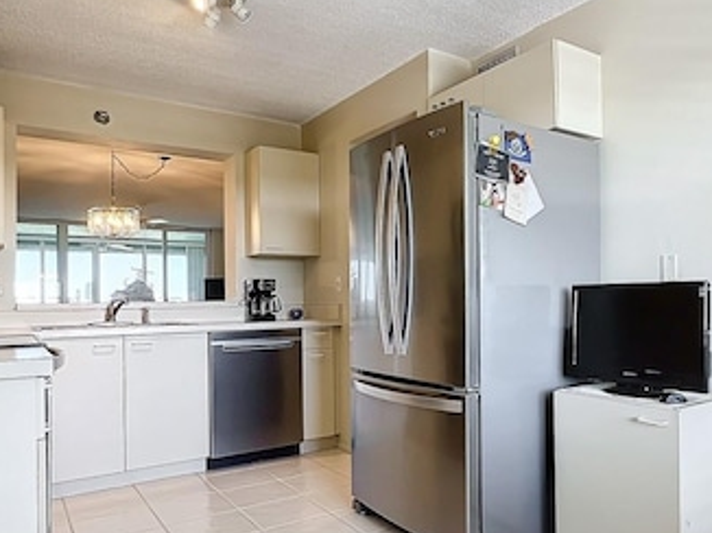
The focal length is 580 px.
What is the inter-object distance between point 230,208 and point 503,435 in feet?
9.74

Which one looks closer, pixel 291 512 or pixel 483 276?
pixel 483 276

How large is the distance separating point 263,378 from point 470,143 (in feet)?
7.72

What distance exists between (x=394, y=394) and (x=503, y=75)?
64.4 inches

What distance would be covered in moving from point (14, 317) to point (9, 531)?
8.80 ft

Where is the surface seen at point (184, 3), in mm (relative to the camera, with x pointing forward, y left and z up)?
(2936, 792, 1241)

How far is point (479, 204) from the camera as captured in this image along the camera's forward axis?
2.29 metres

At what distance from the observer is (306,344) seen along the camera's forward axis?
4.19 metres

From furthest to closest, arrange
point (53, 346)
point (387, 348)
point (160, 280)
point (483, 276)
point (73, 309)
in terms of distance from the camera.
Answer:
point (160, 280), point (73, 309), point (53, 346), point (387, 348), point (483, 276)

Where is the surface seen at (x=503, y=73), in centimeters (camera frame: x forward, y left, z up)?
(287, -74, 94)

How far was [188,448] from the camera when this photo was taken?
3732 millimetres

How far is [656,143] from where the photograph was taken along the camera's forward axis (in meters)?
2.45

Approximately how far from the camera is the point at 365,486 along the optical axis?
9.33ft

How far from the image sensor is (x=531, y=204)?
7.91 feet

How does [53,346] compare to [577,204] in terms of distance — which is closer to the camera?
[577,204]

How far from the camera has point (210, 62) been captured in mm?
3650

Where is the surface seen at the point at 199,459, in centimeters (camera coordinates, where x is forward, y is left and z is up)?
(380, 98, -125)

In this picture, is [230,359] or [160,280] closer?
[230,359]

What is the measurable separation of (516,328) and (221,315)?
272 centimetres

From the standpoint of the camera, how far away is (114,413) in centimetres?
354

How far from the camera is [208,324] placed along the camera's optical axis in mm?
3879

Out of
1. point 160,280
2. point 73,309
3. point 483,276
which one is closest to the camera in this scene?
point 483,276

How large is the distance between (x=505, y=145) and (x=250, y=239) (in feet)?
8.43
